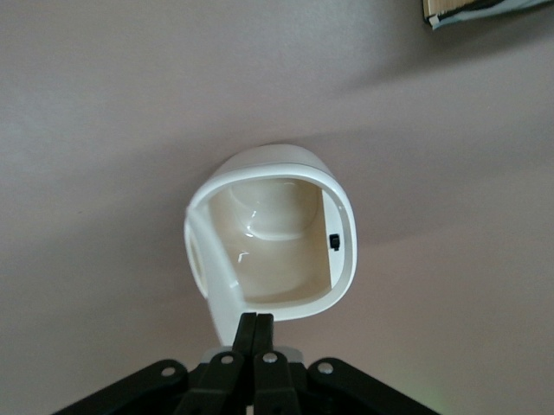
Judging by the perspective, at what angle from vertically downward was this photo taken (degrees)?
21
